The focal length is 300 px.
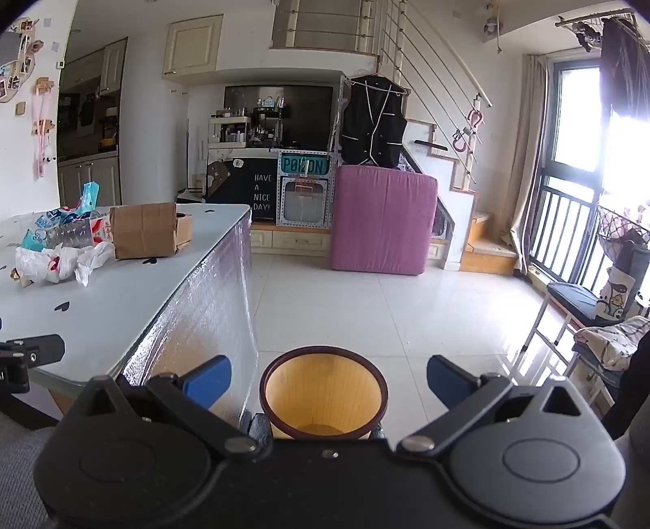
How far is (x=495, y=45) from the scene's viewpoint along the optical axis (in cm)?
201.0

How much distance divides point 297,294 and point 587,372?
1.98 meters

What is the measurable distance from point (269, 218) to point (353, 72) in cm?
133.7

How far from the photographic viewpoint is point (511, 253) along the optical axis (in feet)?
8.14

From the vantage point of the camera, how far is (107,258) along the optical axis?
1.374 ft

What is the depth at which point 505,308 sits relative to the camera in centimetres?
200.8

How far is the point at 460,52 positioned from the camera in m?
2.08

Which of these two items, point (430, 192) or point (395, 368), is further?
point (430, 192)

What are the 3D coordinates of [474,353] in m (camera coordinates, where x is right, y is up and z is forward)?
(0.775, -0.389, 1.519)

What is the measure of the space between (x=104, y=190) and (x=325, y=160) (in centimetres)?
209.3

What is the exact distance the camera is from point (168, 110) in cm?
202.4

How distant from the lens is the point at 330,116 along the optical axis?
240.2 cm

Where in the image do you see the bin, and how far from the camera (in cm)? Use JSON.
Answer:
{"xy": [323, 391], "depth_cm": 72.0}

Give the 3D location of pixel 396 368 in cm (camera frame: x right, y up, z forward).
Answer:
(30.3, -41.0, 140.4)

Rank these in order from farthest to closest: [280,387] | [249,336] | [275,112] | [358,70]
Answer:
[275,112], [358,70], [249,336], [280,387]

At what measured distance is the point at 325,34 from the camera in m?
2.06

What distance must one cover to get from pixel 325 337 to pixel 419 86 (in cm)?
193.9

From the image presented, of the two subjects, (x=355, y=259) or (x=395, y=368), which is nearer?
(x=395, y=368)
